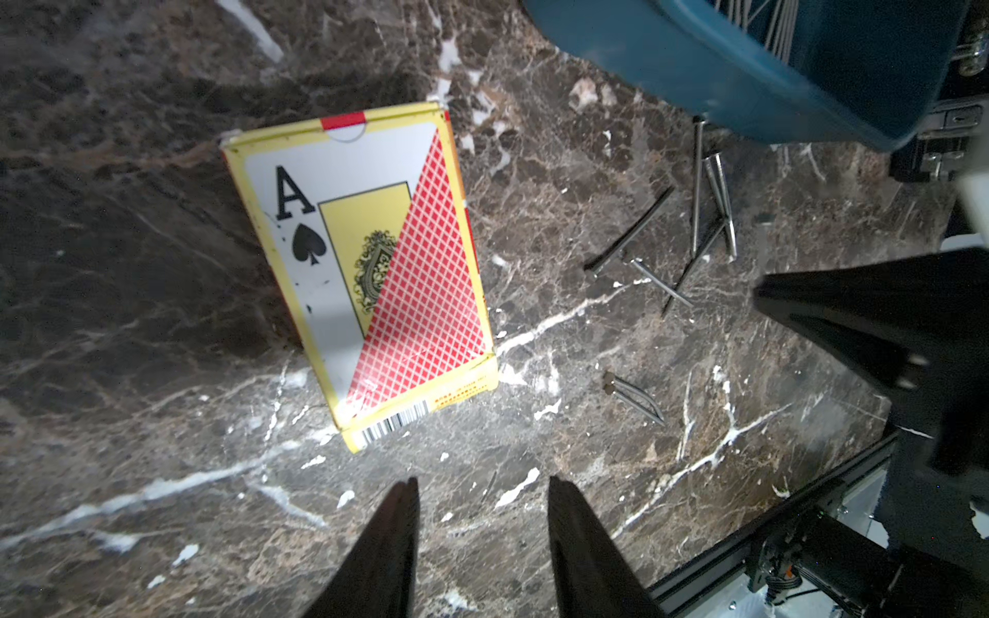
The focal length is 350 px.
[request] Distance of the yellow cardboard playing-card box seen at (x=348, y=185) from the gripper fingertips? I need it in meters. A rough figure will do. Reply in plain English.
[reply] My estimate: 0.09 meters.
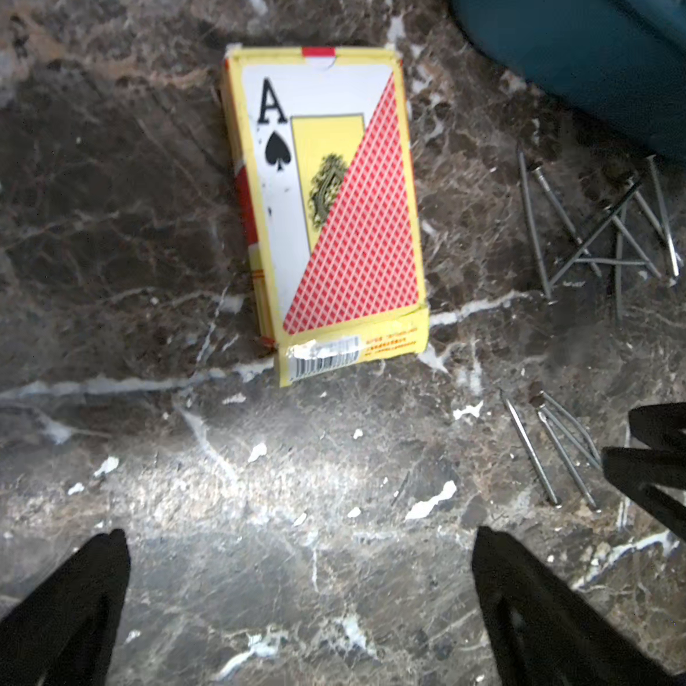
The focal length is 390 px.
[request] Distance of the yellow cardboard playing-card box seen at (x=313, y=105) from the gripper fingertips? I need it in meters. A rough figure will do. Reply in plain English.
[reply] My estimate: 0.13 meters.
